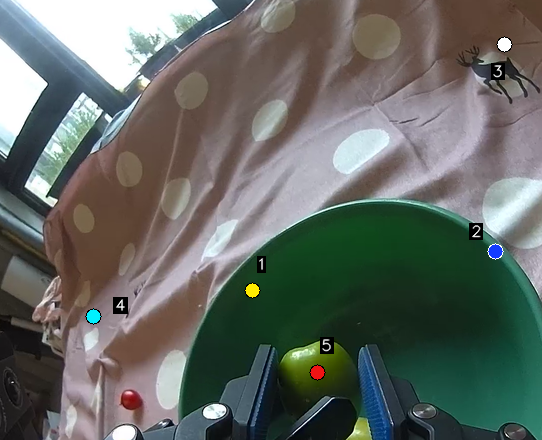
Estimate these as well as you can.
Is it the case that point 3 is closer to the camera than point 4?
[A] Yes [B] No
A
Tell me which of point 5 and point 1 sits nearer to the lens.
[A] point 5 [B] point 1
A
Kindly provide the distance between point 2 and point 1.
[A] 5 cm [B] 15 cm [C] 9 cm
B
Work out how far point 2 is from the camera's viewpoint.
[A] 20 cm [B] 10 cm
B
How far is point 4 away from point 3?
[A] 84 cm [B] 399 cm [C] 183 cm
A
